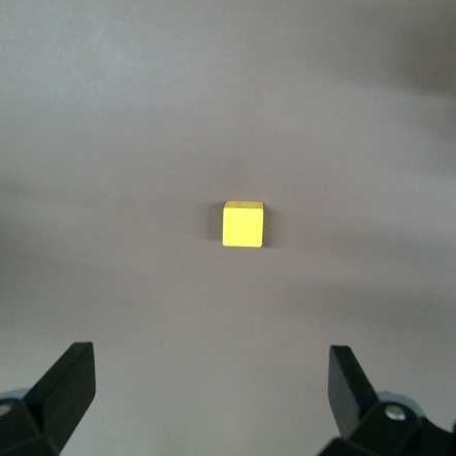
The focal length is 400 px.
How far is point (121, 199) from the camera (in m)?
0.545
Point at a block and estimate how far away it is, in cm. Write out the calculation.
Pixel: (243, 224)
Edge pixels: (222, 224), (264, 224)
Size in the image = 264 − 222 = 42 px
Physical size ≈ 5.2 cm
Depth = focal length × physical size ÷ size in the image = 400 × 5.2 ÷ 42 = 49.5 cm
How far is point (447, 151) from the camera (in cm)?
50.7
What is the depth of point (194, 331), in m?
0.578
